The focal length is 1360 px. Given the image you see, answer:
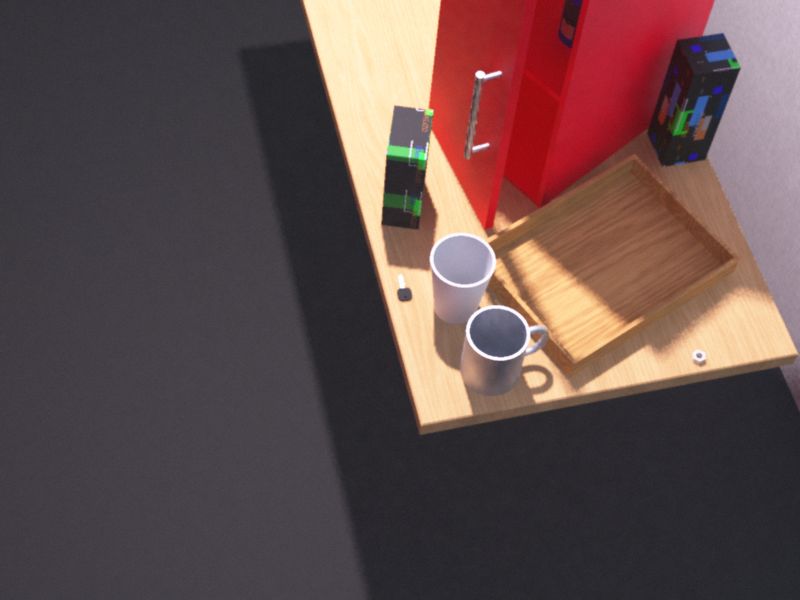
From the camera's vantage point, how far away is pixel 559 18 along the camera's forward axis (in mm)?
1898

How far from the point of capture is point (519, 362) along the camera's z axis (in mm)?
1788

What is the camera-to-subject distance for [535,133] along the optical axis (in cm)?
208.2

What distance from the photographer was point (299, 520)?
98.90 inches

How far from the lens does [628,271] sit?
6.425 feet

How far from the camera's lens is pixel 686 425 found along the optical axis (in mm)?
2666

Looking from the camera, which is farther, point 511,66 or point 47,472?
point 47,472

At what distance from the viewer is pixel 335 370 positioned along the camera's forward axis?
2.690m

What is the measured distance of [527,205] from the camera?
6.618 ft

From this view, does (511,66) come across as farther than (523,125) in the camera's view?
No

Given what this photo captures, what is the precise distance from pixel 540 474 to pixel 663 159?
77.4 cm

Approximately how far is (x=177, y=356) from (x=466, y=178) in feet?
3.032

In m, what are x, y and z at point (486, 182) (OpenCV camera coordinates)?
(0.122, -0.166, 1.916)

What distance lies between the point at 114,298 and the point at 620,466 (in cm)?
106.3

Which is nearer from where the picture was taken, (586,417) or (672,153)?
(672,153)

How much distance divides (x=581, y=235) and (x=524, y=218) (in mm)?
94

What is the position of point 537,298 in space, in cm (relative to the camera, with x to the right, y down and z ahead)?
(19.5, -0.2, 192.4)
